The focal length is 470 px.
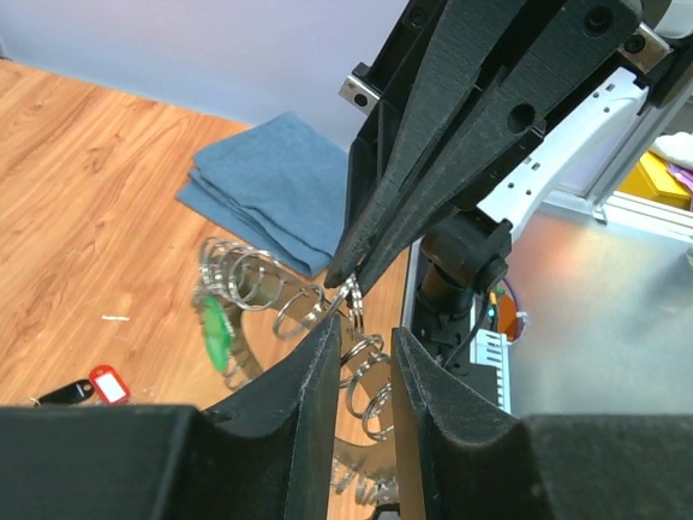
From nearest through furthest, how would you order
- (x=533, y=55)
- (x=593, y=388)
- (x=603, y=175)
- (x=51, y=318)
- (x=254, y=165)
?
(x=533, y=55)
(x=51, y=318)
(x=593, y=388)
(x=254, y=165)
(x=603, y=175)

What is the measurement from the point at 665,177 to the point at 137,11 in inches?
44.70

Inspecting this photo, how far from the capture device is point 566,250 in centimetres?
68.4

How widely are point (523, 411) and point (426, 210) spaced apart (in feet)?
1.40

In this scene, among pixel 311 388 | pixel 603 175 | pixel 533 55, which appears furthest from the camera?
pixel 603 175

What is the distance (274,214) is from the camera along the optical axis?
1.949ft

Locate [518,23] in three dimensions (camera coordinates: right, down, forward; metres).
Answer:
(0.051, -0.070, 0.138)

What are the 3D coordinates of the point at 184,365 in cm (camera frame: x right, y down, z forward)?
(-16.0, 10.5, 46.6)

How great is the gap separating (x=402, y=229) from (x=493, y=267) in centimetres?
33.3

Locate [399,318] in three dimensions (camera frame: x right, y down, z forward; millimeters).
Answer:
(62, 69, 549)

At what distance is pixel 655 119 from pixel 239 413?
2.510 ft

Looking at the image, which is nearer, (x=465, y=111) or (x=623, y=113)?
(x=465, y=111)

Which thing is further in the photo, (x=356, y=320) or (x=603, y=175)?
(x=603, y=175)

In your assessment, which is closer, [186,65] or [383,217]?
[383,217]

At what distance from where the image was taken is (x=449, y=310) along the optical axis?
53.6cm

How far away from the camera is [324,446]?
105 millimetres

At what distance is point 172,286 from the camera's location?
0.52 metres

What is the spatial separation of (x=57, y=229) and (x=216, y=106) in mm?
352

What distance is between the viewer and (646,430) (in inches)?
1.28

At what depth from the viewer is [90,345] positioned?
0.46 metres

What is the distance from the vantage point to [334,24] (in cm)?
66.6

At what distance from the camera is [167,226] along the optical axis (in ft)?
1.90

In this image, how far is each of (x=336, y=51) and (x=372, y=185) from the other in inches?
22.82
